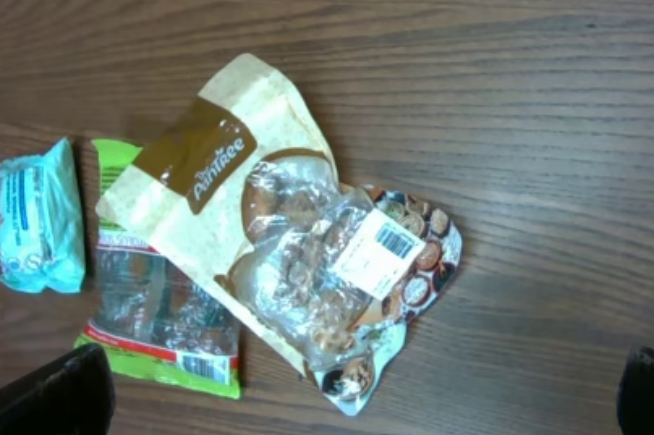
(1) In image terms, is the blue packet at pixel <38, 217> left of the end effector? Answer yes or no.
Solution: Yes.
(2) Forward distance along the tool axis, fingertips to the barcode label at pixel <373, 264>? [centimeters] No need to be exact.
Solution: 21
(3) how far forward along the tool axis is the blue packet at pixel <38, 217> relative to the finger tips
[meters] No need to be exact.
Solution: 0.29
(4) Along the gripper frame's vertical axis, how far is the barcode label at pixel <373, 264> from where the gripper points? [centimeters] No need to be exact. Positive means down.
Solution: 12
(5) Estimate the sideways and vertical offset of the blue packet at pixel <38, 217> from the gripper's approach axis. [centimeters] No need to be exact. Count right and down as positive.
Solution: [-26, 13]
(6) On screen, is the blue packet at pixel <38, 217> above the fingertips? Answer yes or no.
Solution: Yes.
